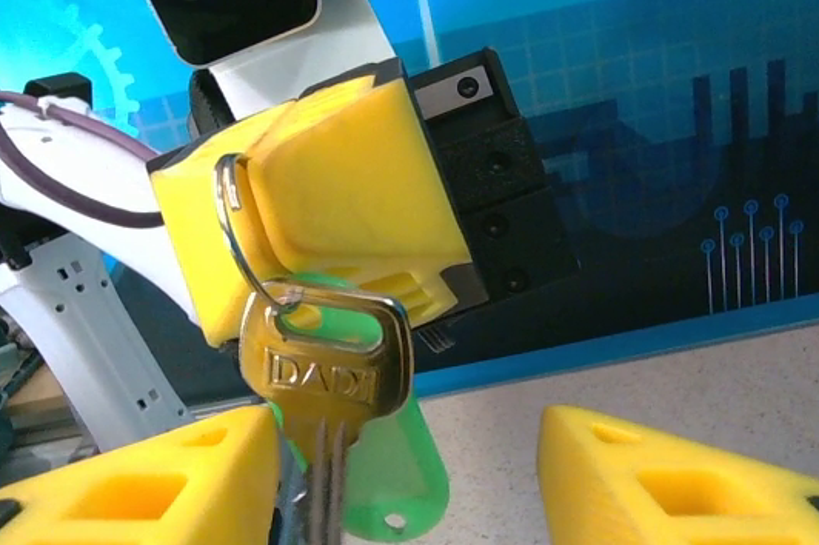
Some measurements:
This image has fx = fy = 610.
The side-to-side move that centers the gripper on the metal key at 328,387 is 1 cm to the left.
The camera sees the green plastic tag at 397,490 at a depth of 9 cm.
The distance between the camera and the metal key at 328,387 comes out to 8 cm.
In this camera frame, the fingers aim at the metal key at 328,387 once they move up.
